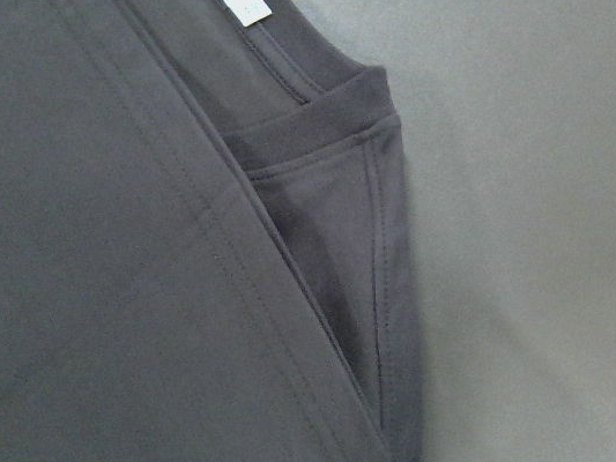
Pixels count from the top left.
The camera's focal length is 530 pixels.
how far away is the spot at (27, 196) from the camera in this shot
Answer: 222 mm
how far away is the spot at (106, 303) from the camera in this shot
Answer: 211 mm
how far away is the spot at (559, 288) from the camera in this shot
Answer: 189 mm
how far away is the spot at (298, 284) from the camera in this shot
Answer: 198 mm
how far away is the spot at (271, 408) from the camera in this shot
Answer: 192 mm
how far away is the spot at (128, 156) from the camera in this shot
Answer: 213 mm
